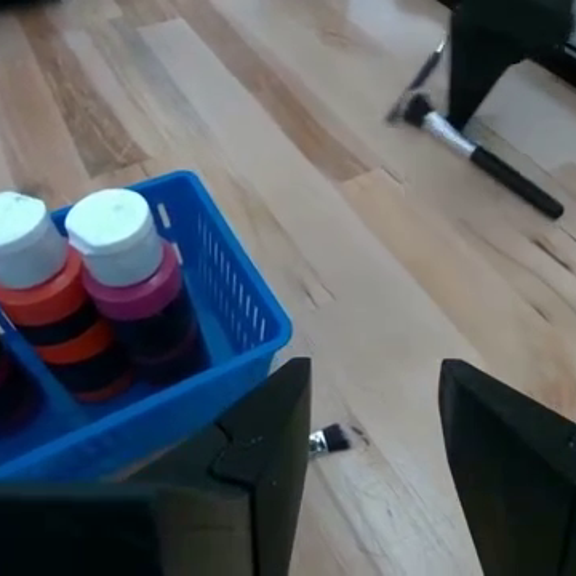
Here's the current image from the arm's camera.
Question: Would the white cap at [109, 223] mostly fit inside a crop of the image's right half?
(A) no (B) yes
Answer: A

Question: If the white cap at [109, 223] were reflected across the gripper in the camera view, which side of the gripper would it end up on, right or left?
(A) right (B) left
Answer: A

